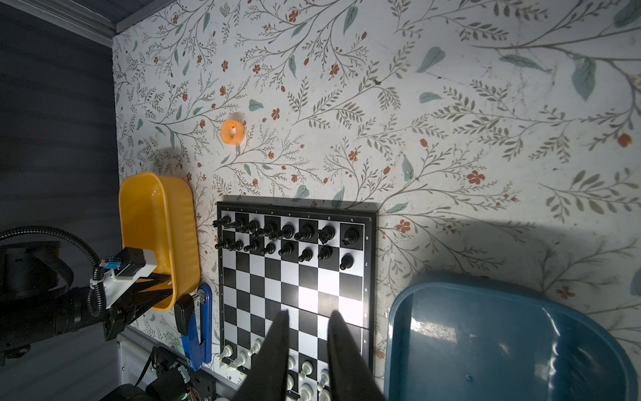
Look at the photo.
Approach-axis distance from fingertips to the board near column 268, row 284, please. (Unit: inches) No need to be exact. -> 8 inches more.
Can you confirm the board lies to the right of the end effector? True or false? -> False
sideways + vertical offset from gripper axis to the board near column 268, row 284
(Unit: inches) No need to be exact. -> Go 3 inches to the left and 8 inches down.
